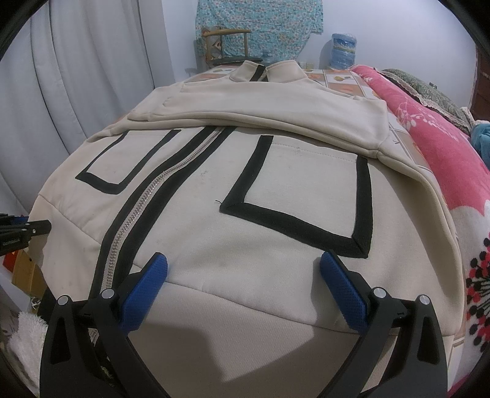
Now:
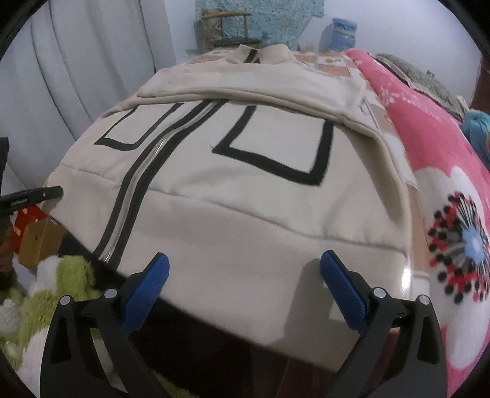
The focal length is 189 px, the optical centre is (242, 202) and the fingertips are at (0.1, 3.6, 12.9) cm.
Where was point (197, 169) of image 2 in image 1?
[202, 239]
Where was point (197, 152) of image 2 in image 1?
[199, 209]
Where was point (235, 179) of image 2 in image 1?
[255, 257]
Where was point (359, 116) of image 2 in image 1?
[396, 149]
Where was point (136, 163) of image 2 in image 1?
[120, 215]
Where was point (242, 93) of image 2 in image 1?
[251, 118]
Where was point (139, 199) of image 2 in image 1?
[124, 272]
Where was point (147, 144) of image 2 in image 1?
[135, 187]
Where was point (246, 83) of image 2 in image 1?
[256, 106]
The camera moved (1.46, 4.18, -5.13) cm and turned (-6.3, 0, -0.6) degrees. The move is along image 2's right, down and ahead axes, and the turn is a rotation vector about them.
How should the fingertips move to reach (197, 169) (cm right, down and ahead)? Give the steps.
In image 1: (202, 239)
Lens distortion: small
With the camera's turn undone = (202, 239) rotated by (6.3, 0, 0.6) degrees = (202, 217)
Disparity in y = 217 − 169 = 48 px
Pixels from centre = 217 − 202 = 15 px
Depth = (focal length × move down − pixels from centre × move ahead) / disparity = (189 × 4.18 − 15 × (-5.13)) / 48 = (790.02 − (-76.95)) / 48 = 866.97 / 48 = 18.1 cm
Right of the camera ≈ -4.5 cm
Down from the camera ≈ -3.2 cm
Offset = (right, down, depth) − fingertips = (-4.5, -3.2, 18.1) − (0.1, 3.6, 12.9) = (-4.6, -6.8, 5.2) cm
Between the fingers? no
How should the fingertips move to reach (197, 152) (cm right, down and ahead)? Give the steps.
In image 1: (199, 209)
Lens distortion: too large to triangulate
Depth by eye ≈ 18.9 cm
Right of the camera ≈ -4.8 cm
Down from the camera ≈ -5.3 cm
Offset = (right, down, depth) − fingertips = (-4.8, -5.3, 18.9) − (0.1, 3.6, 12.9) = (-4.9, -8.9, 6.0) cm
Between the fingers? no
